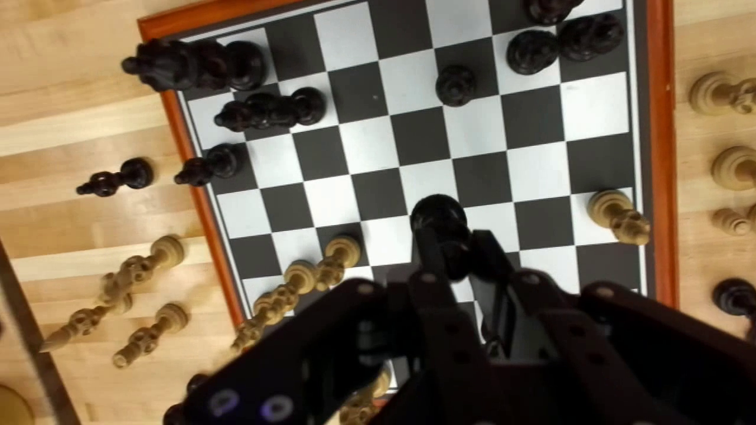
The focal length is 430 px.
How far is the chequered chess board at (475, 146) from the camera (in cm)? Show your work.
Physical span ≈ 29.3 cm
Endpoints: (242, 161), (640, 137)
Span in pixels = √((640 − 242)² + (161 − 137)²) = 399 px
Depth = focal length × physical span / span in pixels = 430 × 29.3 / 399 = 31.6 cm
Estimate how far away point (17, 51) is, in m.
0.380
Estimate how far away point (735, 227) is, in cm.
29.5
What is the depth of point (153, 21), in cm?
33.8
